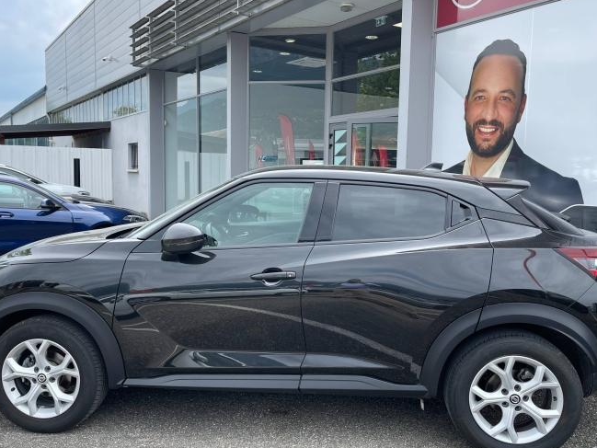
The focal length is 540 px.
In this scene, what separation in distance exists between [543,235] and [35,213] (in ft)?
23.9

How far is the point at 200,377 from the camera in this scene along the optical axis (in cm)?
322

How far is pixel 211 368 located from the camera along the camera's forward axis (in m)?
3.21

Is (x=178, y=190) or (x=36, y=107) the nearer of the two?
(x=178, y=190)

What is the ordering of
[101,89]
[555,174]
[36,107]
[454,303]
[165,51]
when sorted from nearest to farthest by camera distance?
[454,303], [555,174], [165,51], [101,89], [36,107]

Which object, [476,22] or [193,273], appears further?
[476,22]

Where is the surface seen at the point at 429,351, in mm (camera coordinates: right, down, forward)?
(739, 724, 3085)

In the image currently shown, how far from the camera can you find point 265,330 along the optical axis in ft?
10.4

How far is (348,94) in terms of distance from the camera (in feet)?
34.6

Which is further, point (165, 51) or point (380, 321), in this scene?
point (165, 51)

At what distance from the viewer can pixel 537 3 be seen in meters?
6.01

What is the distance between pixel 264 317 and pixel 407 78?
4.81 meters

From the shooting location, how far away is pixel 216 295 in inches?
125

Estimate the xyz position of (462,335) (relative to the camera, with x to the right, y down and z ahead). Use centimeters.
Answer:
(91, 62, 304)

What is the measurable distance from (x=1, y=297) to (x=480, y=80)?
223 inches

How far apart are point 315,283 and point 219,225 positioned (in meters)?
0.71

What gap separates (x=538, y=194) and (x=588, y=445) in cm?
341

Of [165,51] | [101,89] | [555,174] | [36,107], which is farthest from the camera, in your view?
[36,107]

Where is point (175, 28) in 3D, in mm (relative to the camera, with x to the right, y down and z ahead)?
(-2888, -4589, 12547)

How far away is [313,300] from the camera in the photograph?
3.12 m

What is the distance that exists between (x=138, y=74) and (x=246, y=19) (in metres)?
8.31

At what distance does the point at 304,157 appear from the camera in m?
11.5

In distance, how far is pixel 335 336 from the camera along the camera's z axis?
3.14 m
